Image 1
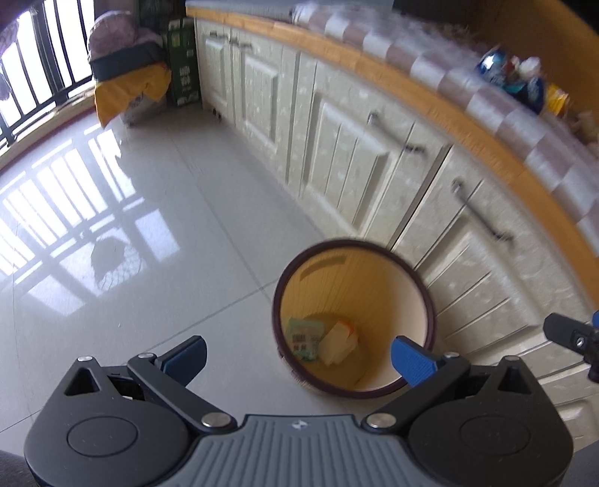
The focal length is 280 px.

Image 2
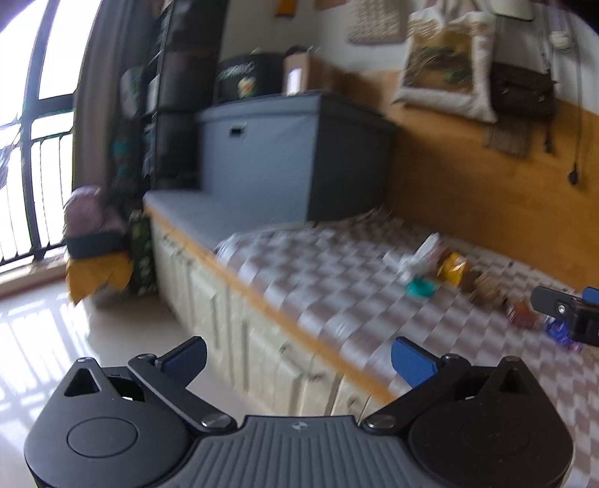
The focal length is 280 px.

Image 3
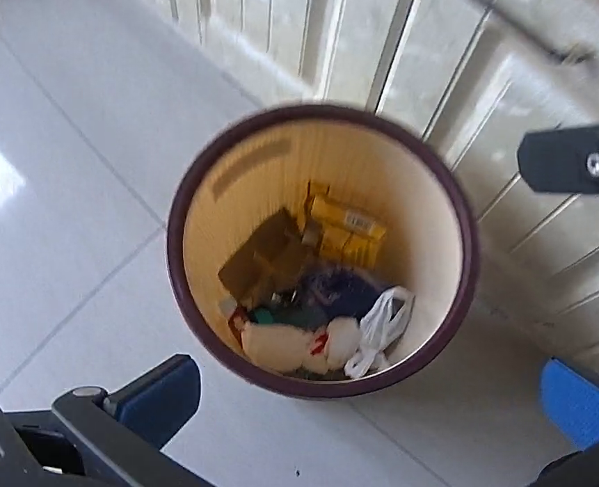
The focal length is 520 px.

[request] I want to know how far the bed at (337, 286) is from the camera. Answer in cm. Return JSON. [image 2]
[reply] {"answer_cm": 46.8}
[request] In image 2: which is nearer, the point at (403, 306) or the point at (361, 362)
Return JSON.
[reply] {"answer": "point at (361, 362)"}
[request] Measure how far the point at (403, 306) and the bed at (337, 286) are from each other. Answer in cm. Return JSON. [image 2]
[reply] {"answer_cm": 11.7}
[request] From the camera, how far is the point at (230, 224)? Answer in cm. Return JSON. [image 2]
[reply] {"answer_cm": 73.2}
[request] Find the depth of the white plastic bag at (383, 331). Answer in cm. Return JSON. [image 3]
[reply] {"answer_cm": 49.4}
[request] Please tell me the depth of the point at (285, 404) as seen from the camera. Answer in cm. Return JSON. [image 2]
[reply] {"answer_cm": 58.7}
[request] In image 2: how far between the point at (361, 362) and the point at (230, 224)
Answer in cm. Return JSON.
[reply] {"answer_cm": 53.6}
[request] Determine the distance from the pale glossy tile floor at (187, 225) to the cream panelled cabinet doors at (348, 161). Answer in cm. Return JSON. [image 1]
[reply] {"answer_cm": 49.2}
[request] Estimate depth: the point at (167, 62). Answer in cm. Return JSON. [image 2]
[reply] {"answer_cm": 83.6}
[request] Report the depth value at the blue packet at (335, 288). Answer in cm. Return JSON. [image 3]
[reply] {"answer_cm": 56.4}
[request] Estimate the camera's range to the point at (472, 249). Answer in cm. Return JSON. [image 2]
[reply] {"answer_cm": 70.7}
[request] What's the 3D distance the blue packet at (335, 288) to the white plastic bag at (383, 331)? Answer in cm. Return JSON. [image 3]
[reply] {"answer_cm": 8.9}
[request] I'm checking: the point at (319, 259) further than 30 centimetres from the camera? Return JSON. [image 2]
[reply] {"answer": true}
